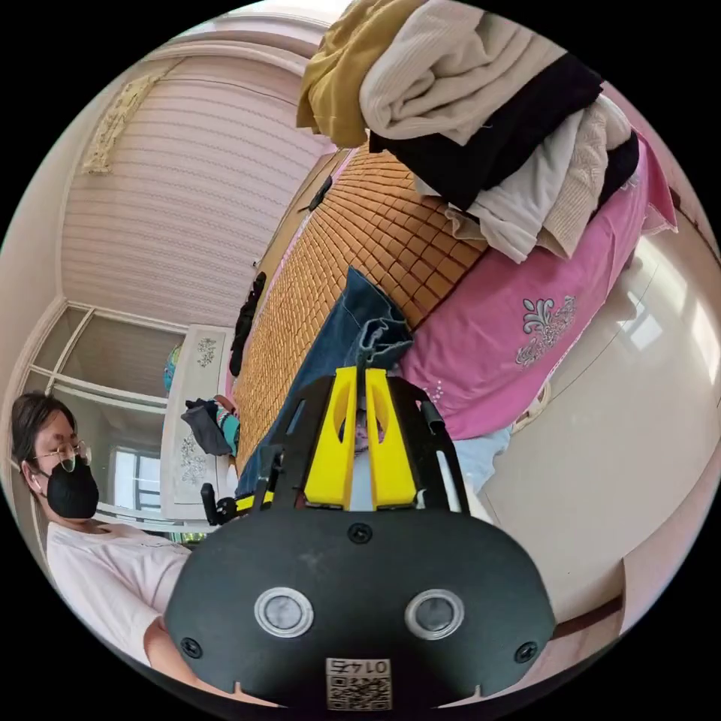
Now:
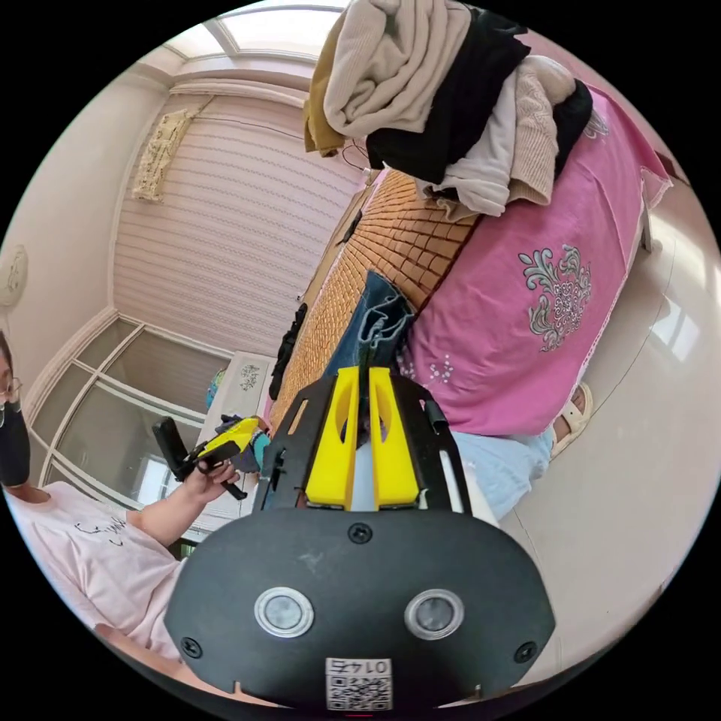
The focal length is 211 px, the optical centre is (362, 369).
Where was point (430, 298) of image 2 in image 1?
[426, 320]
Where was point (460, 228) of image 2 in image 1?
[467, 250]
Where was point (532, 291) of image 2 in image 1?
[526, 334]
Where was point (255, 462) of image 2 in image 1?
[226, 444]
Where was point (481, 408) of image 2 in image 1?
[460, 417]
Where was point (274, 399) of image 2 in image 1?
[235, 375]
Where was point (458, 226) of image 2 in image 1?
[464, 246]
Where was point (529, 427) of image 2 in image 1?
[497, 427]
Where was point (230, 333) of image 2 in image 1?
[183, 306]
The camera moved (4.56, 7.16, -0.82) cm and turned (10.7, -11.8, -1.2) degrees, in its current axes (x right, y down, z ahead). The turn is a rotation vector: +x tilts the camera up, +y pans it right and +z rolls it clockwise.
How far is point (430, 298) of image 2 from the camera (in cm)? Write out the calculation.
Match in image 1: (426, 320)
Lens distortion: small
Without the rotation = (426, 320) rotated by (-10.7, 11.8, 1.2) degrees = (476, 360)
Shift in y = 360 - 298 = 62 px
Pixels from centre = 360 - 369 = -9 px
Depth = (focal length * move down - pixels from centre * move ahead) / shift = (211 * 7.16 - (-9) * (-0.82)) / 62 = (1510.76 - 7.38) / 62 = 1503.38 / 62 = 24.2 cm
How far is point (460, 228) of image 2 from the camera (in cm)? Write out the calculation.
Match in image 1: (467, 250)
Lens distortion: too large to triangulate
Estimated depth ~ 20.3 cm
